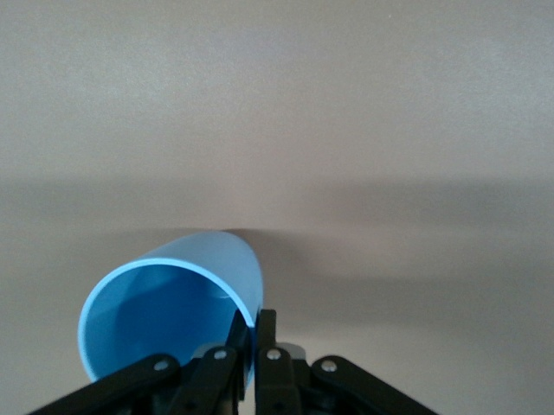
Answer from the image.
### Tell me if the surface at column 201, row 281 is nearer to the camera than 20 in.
Yes

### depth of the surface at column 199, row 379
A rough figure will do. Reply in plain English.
The camera sees the surface at column 199, row 379 at a depth of 4 in.

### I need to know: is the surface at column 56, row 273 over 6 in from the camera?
Yes

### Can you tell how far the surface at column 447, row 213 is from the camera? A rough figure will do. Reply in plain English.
By my estimate, the surface at column 447, row 213 is 9 in from the camera.

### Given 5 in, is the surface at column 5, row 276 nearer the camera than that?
No

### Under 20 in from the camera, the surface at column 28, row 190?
Yes

